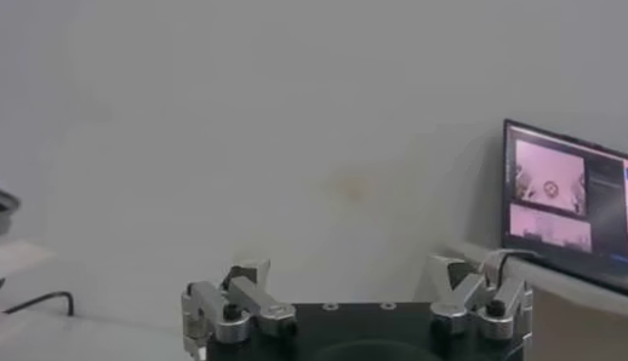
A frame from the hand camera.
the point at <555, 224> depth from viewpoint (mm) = 687
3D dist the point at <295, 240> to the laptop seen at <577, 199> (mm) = 522
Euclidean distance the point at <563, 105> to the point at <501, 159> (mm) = 172
